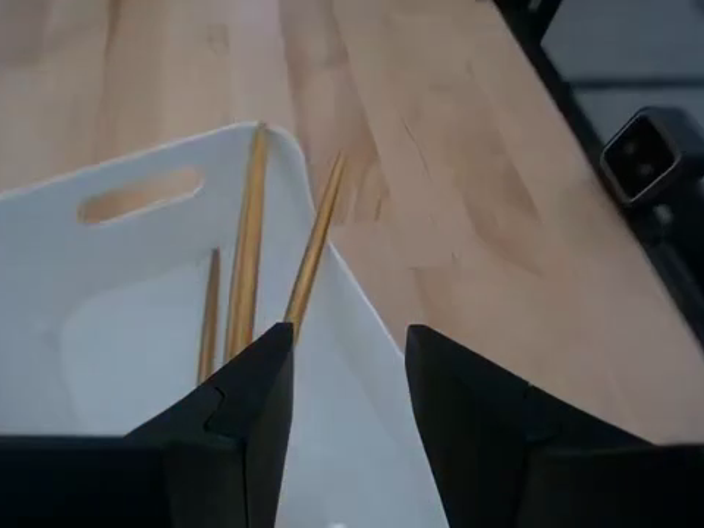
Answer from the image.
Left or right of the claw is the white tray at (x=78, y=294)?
Looks like left.
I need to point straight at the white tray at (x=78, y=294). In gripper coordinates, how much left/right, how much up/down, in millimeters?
It's 129mm to the left and 38mm down in the gripper's frame.
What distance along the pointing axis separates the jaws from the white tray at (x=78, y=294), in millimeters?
Approx. 122mm.
